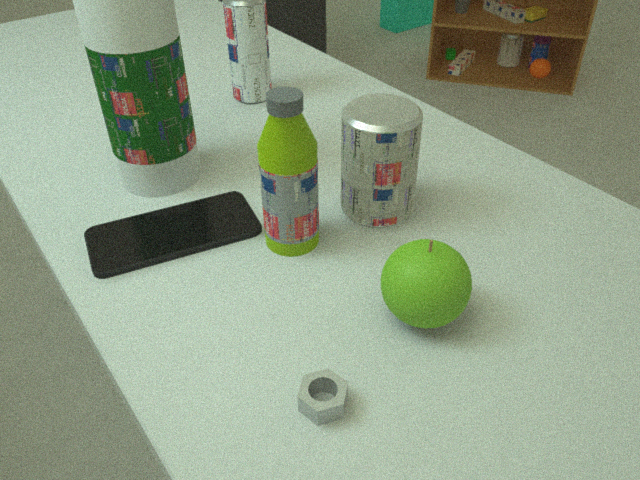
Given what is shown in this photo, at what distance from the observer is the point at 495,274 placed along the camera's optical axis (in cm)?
52.0

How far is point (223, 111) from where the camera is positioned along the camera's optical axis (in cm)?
77.8

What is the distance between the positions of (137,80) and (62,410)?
833mm

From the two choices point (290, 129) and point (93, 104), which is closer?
point (290, 129)

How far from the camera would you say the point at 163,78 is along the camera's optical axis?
55.3 cm

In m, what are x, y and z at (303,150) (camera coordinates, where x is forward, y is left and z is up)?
(0.481, 0.013, 0.073)

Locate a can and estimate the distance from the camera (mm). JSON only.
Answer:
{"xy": [379, 158], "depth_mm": 523}

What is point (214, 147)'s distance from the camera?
2.308 feet

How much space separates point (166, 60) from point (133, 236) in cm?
16.8

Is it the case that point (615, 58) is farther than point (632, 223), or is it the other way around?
point (615, 58)

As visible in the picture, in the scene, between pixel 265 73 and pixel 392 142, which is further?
pixel 265 73

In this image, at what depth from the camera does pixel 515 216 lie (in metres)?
0.59

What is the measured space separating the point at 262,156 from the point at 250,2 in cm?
31.4

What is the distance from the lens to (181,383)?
1.417 feet

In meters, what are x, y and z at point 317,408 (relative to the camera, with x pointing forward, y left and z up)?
(0.393, 0.002, -0.113)

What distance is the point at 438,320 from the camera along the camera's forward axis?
44.1 centimetres

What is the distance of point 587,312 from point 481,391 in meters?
0.13

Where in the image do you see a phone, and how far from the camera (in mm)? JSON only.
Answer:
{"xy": [169, 234], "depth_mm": 558}

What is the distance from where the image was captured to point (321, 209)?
601 mm
